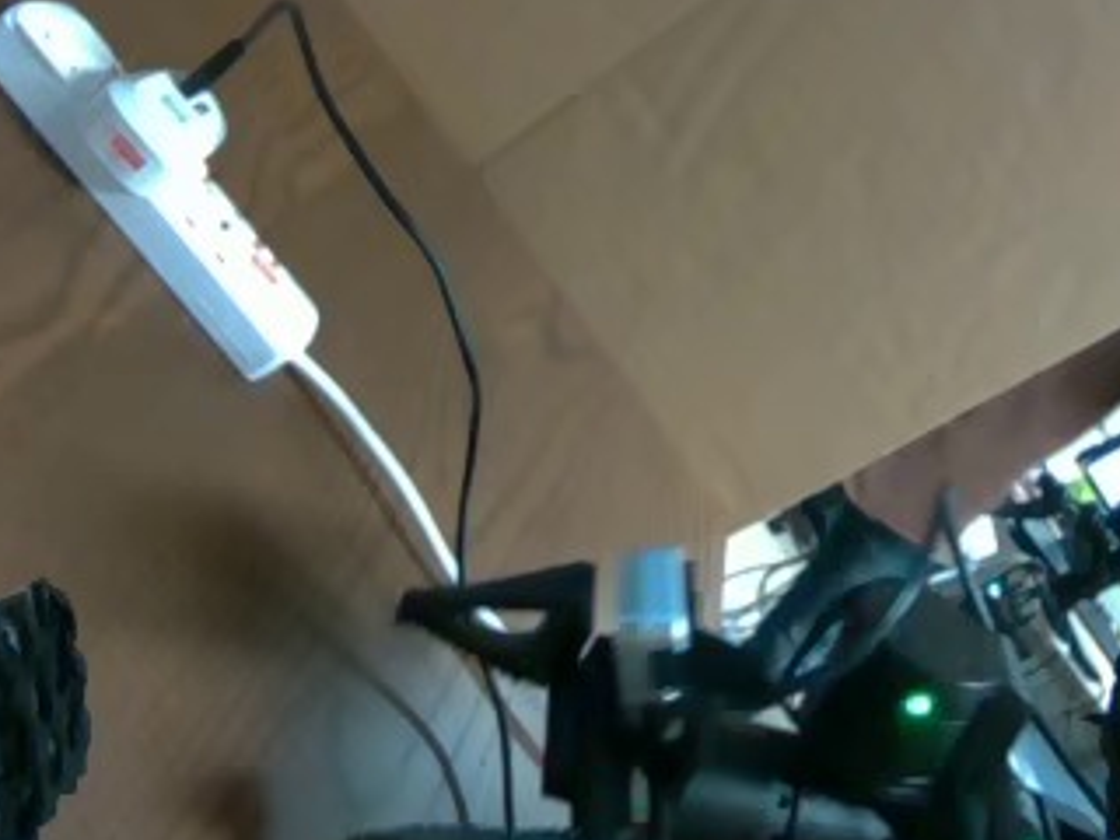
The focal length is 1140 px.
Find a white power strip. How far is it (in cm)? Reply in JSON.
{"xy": [43, 50], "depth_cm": 51.9}
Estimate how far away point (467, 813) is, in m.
0.524
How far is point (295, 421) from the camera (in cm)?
57.6
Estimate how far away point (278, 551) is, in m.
0.512
